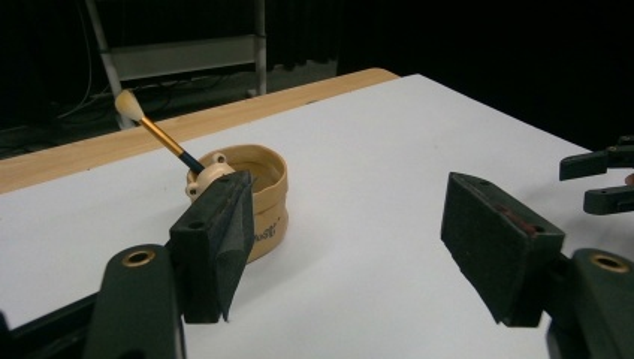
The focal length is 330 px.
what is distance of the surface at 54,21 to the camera 1.469 m
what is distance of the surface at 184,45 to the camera 1.520 m
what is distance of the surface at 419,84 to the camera 0.622 m
